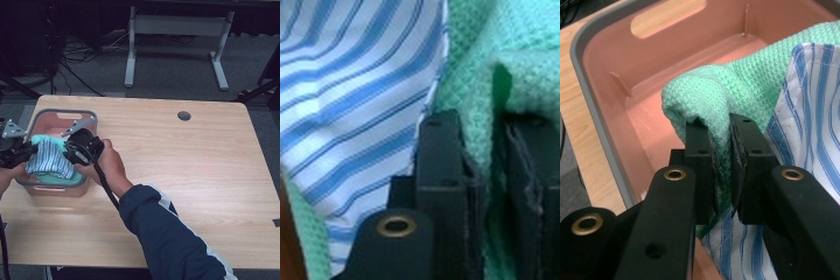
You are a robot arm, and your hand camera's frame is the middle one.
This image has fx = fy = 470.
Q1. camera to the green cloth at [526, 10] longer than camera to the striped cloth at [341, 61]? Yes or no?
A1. no

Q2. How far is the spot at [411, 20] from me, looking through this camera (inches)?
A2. approximately 4.3 inches

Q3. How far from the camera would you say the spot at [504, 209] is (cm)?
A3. approximately 9.2 centimeters

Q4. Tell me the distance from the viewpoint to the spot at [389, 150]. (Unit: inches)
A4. approximately 4.3 inches

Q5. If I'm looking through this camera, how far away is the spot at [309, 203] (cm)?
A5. approximately 11.5 centimeters

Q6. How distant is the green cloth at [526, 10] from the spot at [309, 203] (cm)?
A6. approximately 6.7 centimeters

